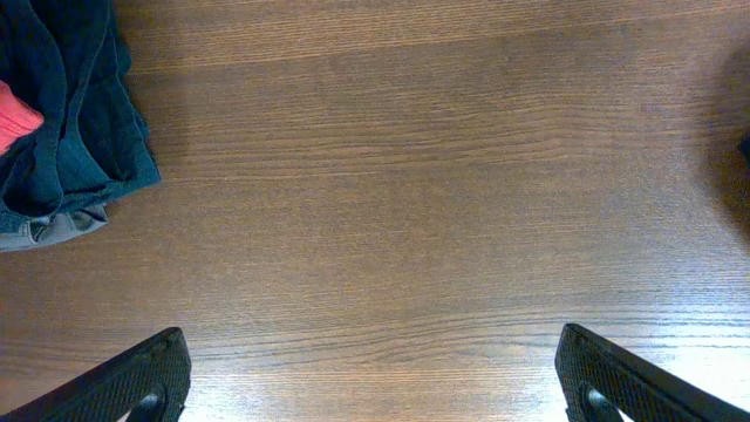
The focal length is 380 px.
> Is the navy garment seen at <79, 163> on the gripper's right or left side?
I'd say left.
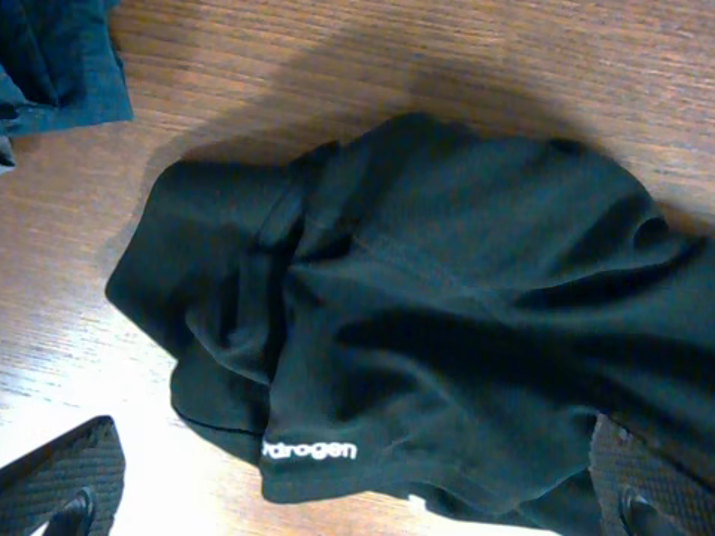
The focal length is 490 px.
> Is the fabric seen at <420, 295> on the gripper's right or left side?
I'd say right.
